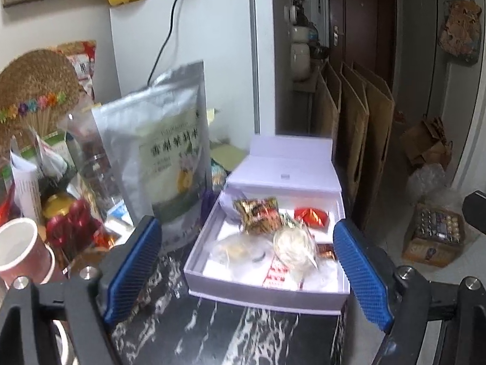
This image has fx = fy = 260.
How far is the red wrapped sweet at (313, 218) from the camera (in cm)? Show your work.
Physical size ≈ 6.6 cm
Edges: (293, 214), (329, 221)
Size in the image = √((329 − 293)² + (221 − 214)²) = 37 px
Distance = focal length × physical size / size in the image = 260 × 6.6 / 37 = 46.4 cm
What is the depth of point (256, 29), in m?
0.568
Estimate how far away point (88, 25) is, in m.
0.631
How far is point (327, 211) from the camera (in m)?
0.470
